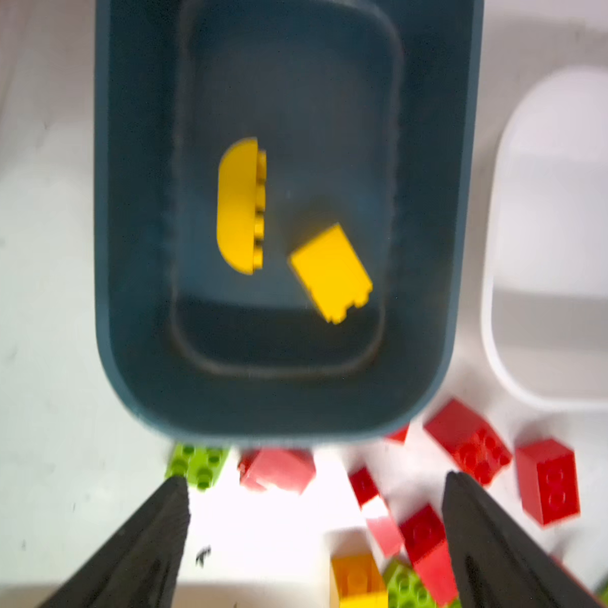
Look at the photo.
[request] Working up from the photo's lower edge, would the small yellow lego at (x=327, y=264) be met sooner than the yellow brick at (x=357, y=583)?
[reply] No
[request] Which direction, left or right, should a viewer glance to move from the yellow brick at (x=357, y=583) over to the lime green brick at (x=195, y=463) in this picture?
[reply] Left
[request] Hauling the small yellow lego at (x=327, y=264) over to the lime green brick at (x=195, y=463), which side of the small yellow lego at (x=327, y=264) is the trailing side, right or left?
[reply] Right
